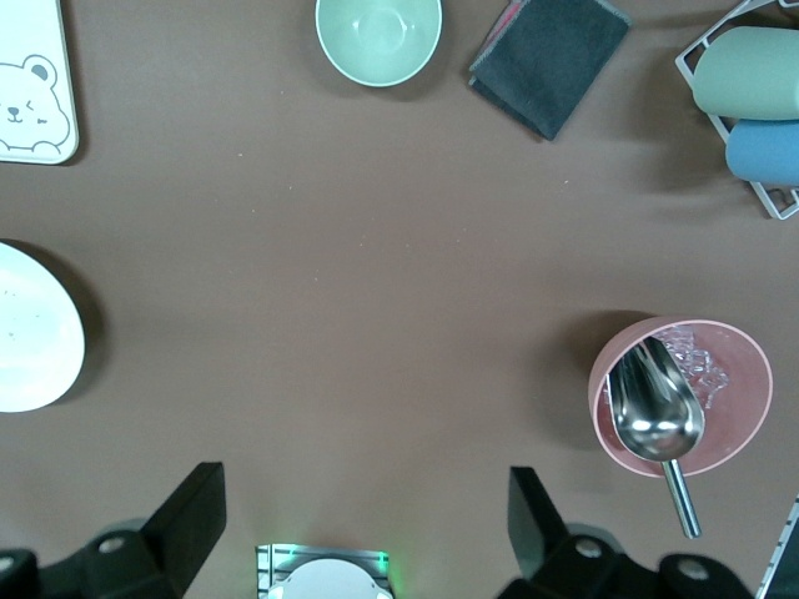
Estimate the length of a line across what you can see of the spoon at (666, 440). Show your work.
Real span ≈ 8.3 cm
Edges: (640, 457), (703, 418)
Apparent span = sqrt((703 - 640)^2 + (457 - 418)^2) = 74 px
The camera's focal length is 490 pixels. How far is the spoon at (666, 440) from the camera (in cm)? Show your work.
Depth = focal length * real span / apparent span = 490 * 8.3 / 74 = 55.0 cm
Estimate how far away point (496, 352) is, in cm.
62.1
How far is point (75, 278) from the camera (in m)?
0.591
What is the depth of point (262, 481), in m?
0.680
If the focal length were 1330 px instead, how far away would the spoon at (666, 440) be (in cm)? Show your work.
Depth = focal length * real span / apparent span = 1330 * 8.3 / 74 = 149.2 cm
